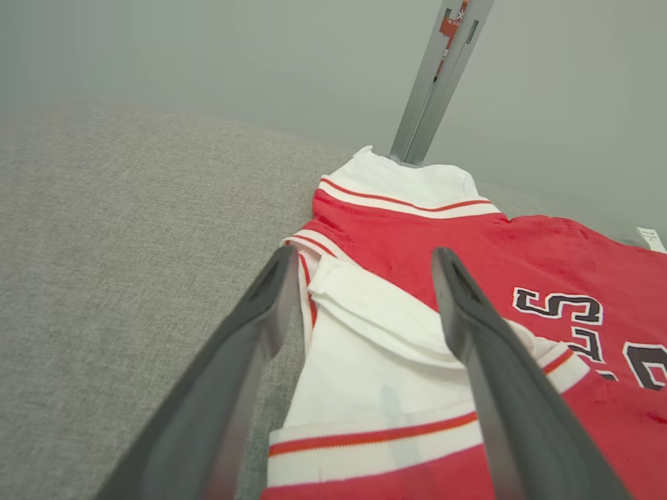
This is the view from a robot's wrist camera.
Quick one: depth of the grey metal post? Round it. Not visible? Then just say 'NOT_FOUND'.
approx. 23 inches

